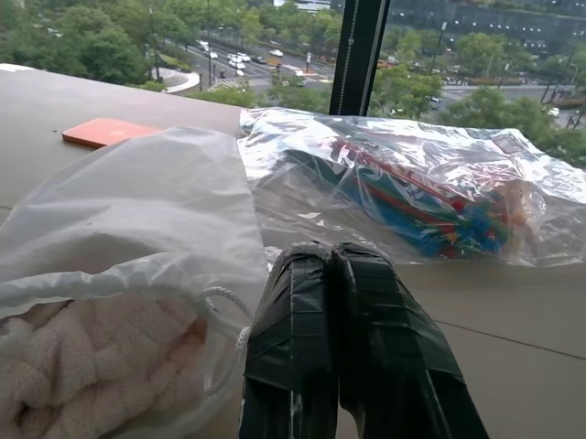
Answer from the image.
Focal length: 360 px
how far away is the towel seen at (83, 367) from the camera in this shot
I need it in inches. No need to be exact. Tell me briefly. -> The towel seen at (83, 367) lies at roughly 5in from the camera.
how far away is pixel (382, 165) from the camera in this shot
I need it in inches. No need to be exact. Tell me briefly. -> The camera sees pixel (382, 165) at a depth of 14in.
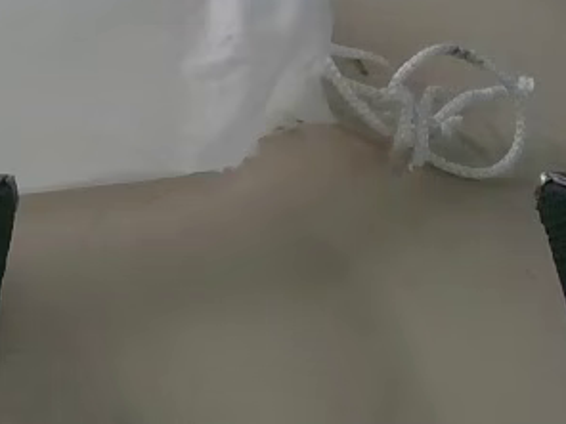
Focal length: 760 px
how far away is pixel (371, 123) from the camera in this shot
I need it in inches. No need to be exact. Tell me briefly. -> Pixel (371, 123) lies at roughly 7in from the camera.
how far away is pixel (236, 308) from the camera in this shot
I need it in inches. No need to be exact. Tell me briefly. -> The camera sees pixel (236, 308) at a depth of 5in.
